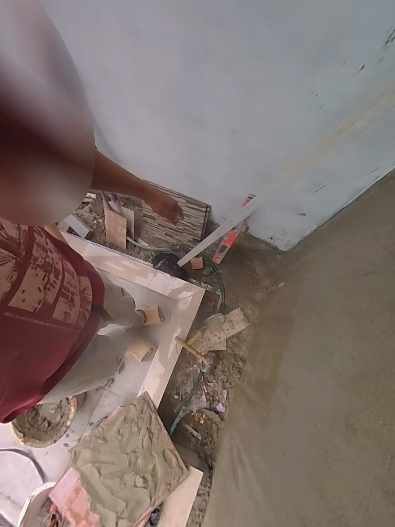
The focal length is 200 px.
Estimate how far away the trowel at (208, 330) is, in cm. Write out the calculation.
Edge pixels: (228, 315), (197, 349)
Physical span ≈ 27.1 cm
Span in pixels = √((228 − 197)² + (349 − 315)²) = 46 px
Distance from the camera = focal length × physical span ÷ span in pixels = 200 × 27.1 ÷ 46 = 117.8 cm
